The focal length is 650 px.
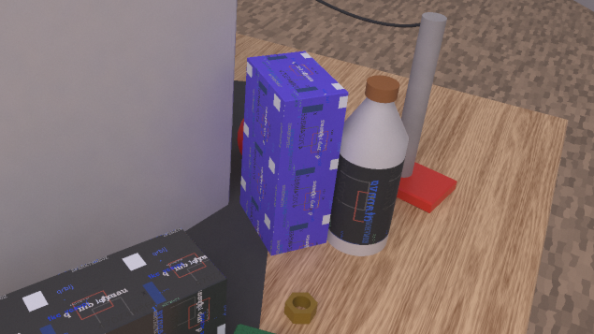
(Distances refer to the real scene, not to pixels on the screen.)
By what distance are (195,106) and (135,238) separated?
0.451 feet

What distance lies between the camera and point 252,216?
68.5cm

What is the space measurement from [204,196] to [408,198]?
0.23m

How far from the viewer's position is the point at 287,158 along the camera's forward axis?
0.59 metres

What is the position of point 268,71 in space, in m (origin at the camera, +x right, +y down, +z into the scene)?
(-0.027, -0.088, 0.595)

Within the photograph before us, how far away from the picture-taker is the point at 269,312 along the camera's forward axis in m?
0.59

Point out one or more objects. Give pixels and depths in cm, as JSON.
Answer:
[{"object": "box", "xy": [290, 149], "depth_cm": 58.4}, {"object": "bottle", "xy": [369, 171], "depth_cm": 60.5}, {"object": "nut", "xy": [303, 302], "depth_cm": 59.5}]

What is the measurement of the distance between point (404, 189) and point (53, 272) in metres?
0.39

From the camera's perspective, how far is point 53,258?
0.54 m

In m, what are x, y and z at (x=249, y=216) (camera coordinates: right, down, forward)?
(-0.051, 0.053, 0.693)

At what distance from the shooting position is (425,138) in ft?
2.85

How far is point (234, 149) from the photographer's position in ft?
2.65

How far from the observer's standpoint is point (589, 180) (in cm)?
226.3

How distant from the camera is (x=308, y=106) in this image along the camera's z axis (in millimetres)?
565
